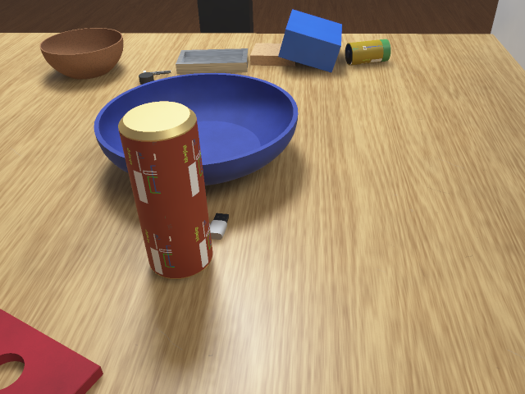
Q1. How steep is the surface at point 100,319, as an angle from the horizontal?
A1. 0°

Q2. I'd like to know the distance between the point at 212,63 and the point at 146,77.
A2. 10 centimeters

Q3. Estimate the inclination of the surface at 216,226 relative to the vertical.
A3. 89°

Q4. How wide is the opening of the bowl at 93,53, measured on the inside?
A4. 12 centimeters

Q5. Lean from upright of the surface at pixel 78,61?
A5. 9°

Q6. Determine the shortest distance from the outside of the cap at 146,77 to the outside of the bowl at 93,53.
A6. 5 centimeters

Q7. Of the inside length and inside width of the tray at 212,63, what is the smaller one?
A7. 5 centimeters

